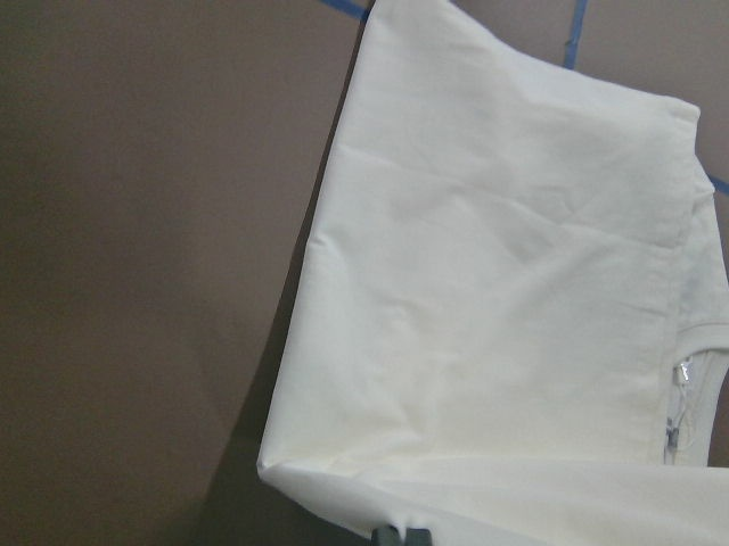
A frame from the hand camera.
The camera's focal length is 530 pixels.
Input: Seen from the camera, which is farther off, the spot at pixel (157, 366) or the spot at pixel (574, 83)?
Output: The spot at pixel (574, 83)
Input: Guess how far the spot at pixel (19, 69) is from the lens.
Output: 30 centimetres
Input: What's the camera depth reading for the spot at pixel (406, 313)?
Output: 34 centimetres
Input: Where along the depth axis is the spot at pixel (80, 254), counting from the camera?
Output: 30 centimetres
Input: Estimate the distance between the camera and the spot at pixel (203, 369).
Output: 31 centimetres
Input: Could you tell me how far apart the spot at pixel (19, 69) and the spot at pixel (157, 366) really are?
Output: 19 centimetres
